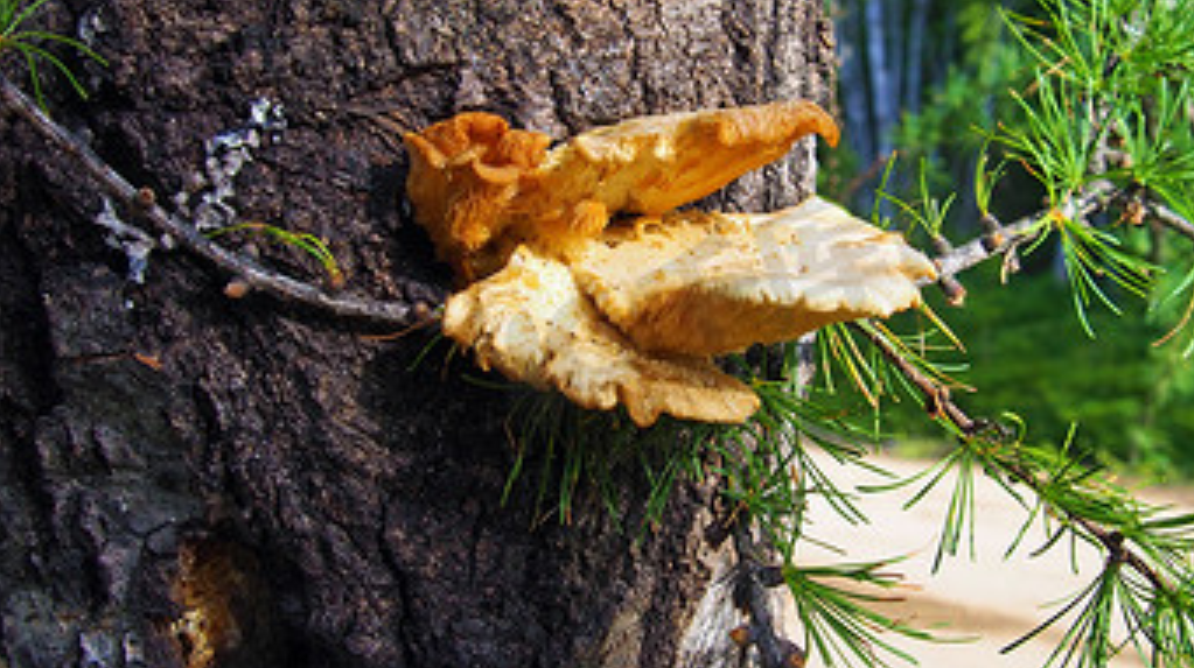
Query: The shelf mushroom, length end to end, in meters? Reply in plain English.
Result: around 0.144 meters
